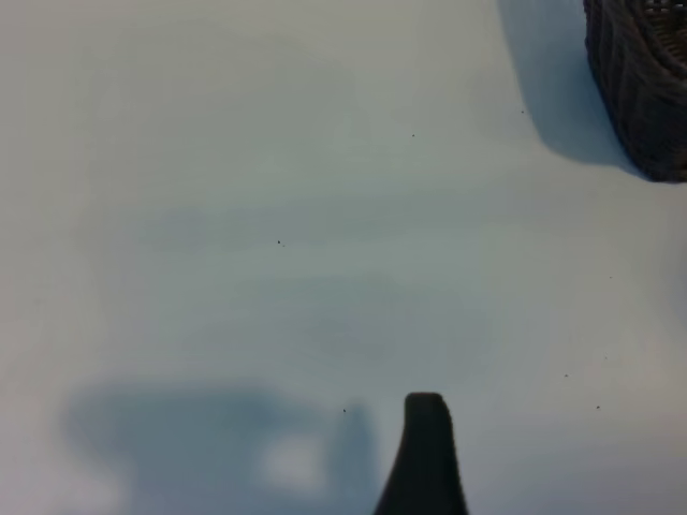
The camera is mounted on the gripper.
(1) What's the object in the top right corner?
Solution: It's a dark woven basket, partly cut off by the frame.
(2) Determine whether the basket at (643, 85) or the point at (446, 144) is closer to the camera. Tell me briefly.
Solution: The basket at (643, 85), I think.
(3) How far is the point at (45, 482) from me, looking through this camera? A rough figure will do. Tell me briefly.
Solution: The point at (45, 482) sits about 26 centimeters away.
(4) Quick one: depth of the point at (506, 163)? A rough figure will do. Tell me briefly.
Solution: The point at (506, 163) sits about 34 centimeters away.
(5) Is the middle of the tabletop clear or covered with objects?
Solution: Clear, apart from tiny specks
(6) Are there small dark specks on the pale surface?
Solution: Yes, a few tiny dark specks are scattered across it.
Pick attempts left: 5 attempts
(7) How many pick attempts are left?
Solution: 5 attempts
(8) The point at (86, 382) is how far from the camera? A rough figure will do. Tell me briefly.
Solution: Roughly 28 centimeters.
